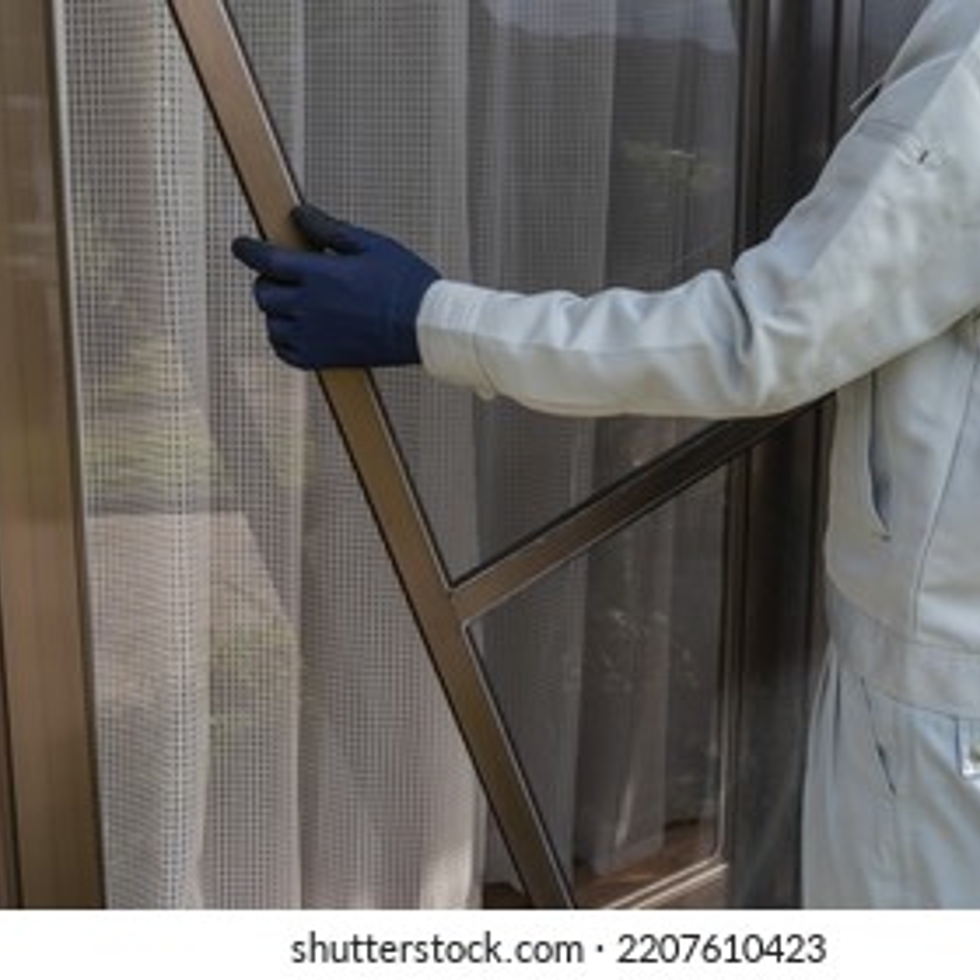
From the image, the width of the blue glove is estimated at 11 centimeters.
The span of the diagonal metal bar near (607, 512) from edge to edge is 4 centimeters.
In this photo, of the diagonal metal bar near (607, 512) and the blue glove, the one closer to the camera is the blue glove.
